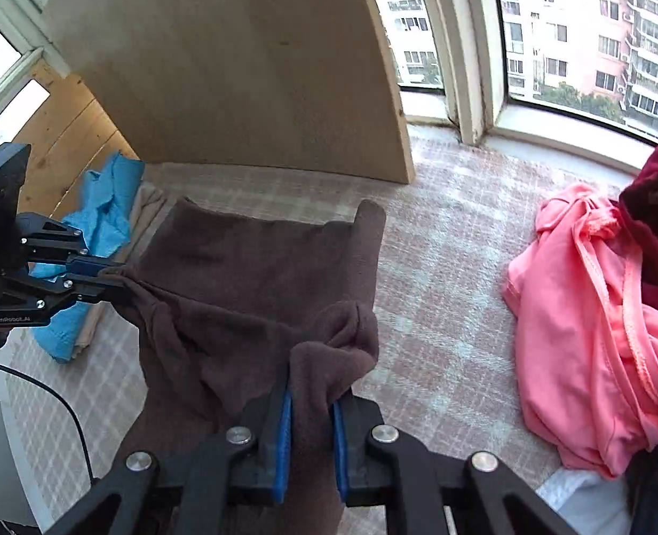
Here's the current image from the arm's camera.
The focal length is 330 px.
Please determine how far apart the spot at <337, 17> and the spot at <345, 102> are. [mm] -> 78
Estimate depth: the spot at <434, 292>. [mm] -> 244
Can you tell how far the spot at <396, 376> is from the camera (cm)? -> 22.2
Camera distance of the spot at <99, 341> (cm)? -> 35.5
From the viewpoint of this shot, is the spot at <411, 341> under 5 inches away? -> no
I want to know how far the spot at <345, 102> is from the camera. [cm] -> 25.4
